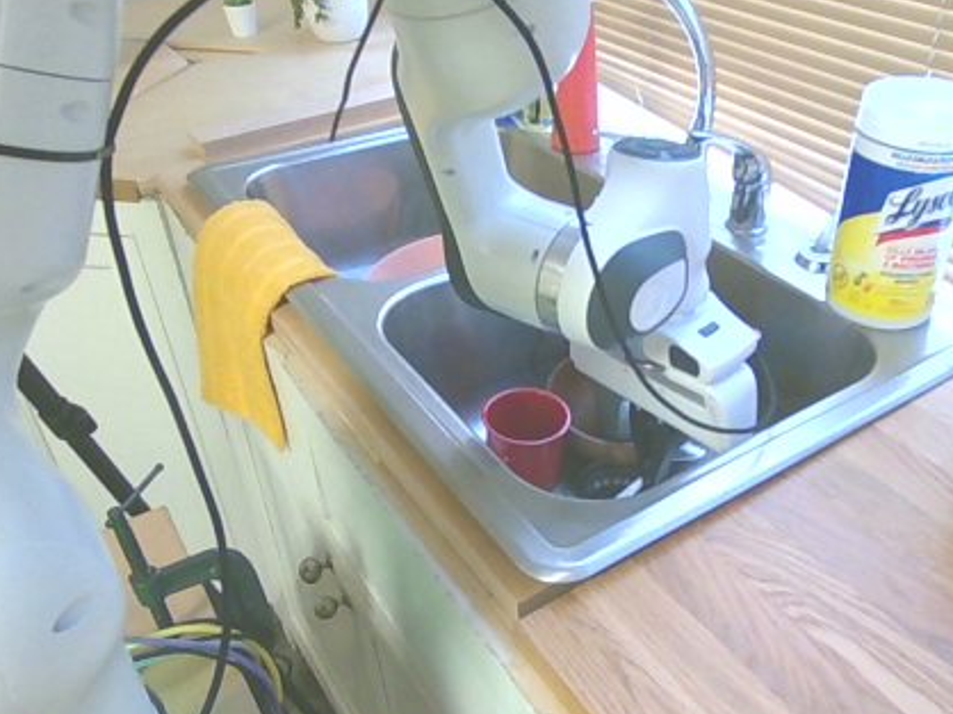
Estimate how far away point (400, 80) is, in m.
0.560
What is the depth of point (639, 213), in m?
0.644
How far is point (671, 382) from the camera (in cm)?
78.0
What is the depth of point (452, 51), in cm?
46.5
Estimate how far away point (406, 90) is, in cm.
55.4
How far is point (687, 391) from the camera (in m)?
0.769
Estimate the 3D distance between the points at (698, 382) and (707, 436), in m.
0.062
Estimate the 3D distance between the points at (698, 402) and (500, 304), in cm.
19.5
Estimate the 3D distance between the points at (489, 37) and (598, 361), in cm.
42.9
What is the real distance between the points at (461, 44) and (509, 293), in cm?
23.5
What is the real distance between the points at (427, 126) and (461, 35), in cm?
12.4
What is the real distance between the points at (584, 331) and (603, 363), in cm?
20.2
